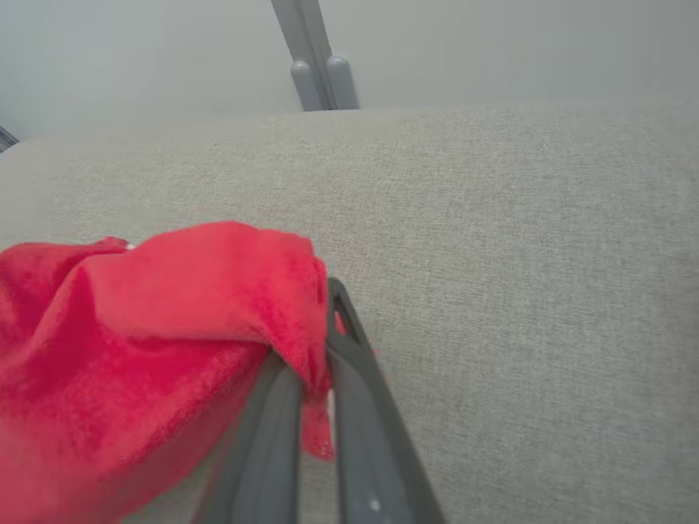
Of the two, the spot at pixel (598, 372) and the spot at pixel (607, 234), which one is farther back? the spot at pixel (607, 234)
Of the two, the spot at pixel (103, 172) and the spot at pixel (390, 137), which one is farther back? the spot at pixel (103, 172)
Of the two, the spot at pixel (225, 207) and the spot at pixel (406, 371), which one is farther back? the spot at pixel (225, 207)
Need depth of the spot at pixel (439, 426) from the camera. 186 mm
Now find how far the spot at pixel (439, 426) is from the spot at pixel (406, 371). 30 mm
